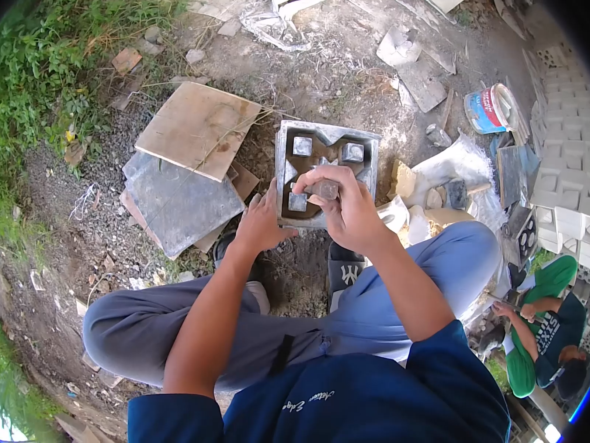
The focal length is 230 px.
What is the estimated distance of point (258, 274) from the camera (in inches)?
25.04

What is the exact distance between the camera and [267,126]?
0.581 metres

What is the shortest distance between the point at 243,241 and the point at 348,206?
0.644ft

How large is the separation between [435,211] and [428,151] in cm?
20.0

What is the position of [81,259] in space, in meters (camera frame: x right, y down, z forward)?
(-0.749, 0.128, 0.524)

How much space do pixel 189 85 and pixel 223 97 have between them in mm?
110

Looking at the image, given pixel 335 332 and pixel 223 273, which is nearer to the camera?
pixel 223 273

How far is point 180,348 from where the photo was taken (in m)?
0.244

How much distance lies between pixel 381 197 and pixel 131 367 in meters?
0.717

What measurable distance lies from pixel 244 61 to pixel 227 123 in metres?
0.230

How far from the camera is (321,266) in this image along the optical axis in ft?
2.180

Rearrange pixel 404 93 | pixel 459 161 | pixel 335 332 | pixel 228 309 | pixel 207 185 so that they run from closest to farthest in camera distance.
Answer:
1. pixel 228 309
2. pixel 335 332
3. pixel 207 185
4. pixel 404 93
5. pixel 459 161

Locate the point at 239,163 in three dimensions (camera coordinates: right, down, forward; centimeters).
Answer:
(-14.5, -15.6, 58.1)

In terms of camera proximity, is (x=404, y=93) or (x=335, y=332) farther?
(x=404, y=93)

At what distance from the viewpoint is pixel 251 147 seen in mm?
583

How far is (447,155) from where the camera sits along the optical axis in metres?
0.645

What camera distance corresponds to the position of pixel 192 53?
486 mm

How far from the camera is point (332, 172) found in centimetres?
23.1

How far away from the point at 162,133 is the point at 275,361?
1.826 feet

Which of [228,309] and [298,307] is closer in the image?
[228,309]

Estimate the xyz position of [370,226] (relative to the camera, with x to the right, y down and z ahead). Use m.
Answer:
(0.091, 0.005, 0.263)

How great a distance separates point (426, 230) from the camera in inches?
23.26

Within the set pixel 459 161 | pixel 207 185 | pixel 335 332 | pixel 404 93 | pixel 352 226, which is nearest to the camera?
pixel 352 226
